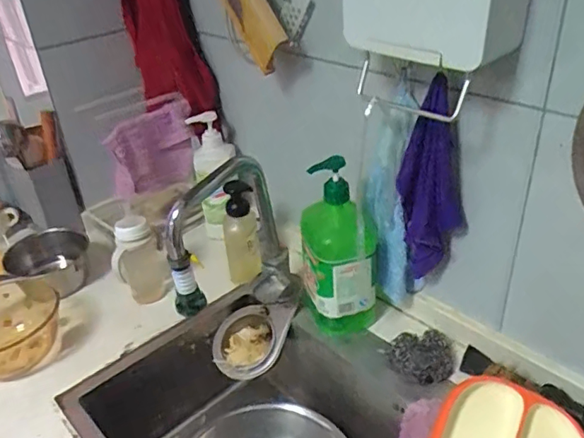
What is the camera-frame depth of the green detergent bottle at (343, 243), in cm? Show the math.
Edges: (338, 155), (338, 332)
Physical span across the view ≈ 28.2 cm
Span in pixels = 332 − 155 = 177 px
Focal length ≈ 540 px
Depth = focal length × physical span ÷ span in pixels = 540 × 28.2 ÷ 177 = 86.0 cm
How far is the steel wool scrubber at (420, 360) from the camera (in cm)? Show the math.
Edges: (386, 357), (455, 357)
Physical span across the view ≈ 10.5 cm
Span in pixels = 455 − 386 = 69 px
Depth = focal length × physical span ÷ span in pixels = 540 × 10.5 ÷ 69 = 82.2 cm
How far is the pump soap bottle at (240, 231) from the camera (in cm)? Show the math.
Edges: (235, 179), (246, 283)
Physical span across the view ≈ 18.7 cm
Span in pixels = √((246 − 235)² + (283 − 179)²) = 105 px
Depth = focal length × physical span ÷ span in pixels = 540 × 18.7 ÷ 105 = 96.2 cm
